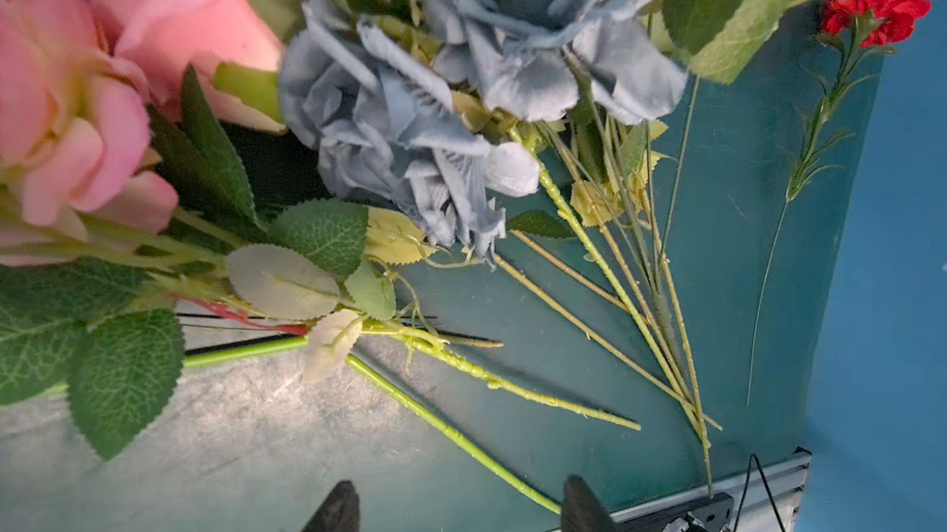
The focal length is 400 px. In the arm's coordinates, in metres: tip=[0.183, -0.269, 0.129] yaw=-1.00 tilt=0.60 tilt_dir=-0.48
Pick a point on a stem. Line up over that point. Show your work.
Stem: at (440, 425)
Spot straight below the gripper: (334, 328)
Error right in the picture ≈ 0.051 m
Error up in the picture ≈ -0.058 m
Picture right, in the arm's axes = (cos(yaw), sin(yaw)) = (cos(-1.00), sin(-1.00)) = (0.540, -0.841)
Picture up, in the arm's axes = (-sin(yaw), cos(yaw)) = (0.841, 0.540)
Move = error right * picture right + error up * picture up = 0.051 * (0.540, -0.841) + (-0.058) * (0.841, 0.540) = (-0.021, -0.074) m
Target = tip + move = (0.183, -0.269) + (-0.021, -0.074) = (0.162, -0.343) m
Length of the move = sqrt((-0.021)^2 + (-0.074)^2) = 0.077 m
Lined up to begin with (within 0.02 m)? 0.077 >= 0.02, so no
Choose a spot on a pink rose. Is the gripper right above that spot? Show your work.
Pink rose: at (171, 8)
Spot straight below the gripper: (334, 328)
Error right in the picture ≈ -0.048 m
Error up in the picture ≈ 0.106 m
Picture right, in the arm's axes = (cos(yaw), sin(yaw)) = (cos(-1.00), sin(-1.00)) = (0.540, -0.841)
Picture up, in the arm's axes = (-sin(yaw), cos(yaw)) = (0.841, 0.540)
Move = error right * picture right + error up * picture up = -0.048 * (0.540, -0.841) + 0.106 * (0.841, 0.540) = (0.063, 0.098) m
Target = tip + move = (0.183, -0.269) + (0.063, 0.098) = (0.246, -0.171) m
Length of the move = sqrt(0.063^2 + 0.098^2) = 0.117 m
Lined up (within 0.02 m)? 0.117 >= 0.02, so no
